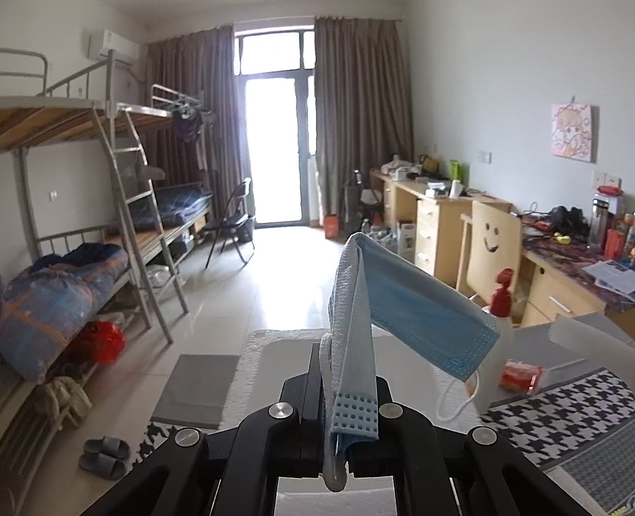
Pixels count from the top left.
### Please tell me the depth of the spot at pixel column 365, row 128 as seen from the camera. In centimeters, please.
~342 centimeters

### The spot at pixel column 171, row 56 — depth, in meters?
~2.92 meters

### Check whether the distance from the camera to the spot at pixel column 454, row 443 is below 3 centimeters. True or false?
false

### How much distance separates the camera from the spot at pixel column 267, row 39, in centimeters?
~311 centimeters

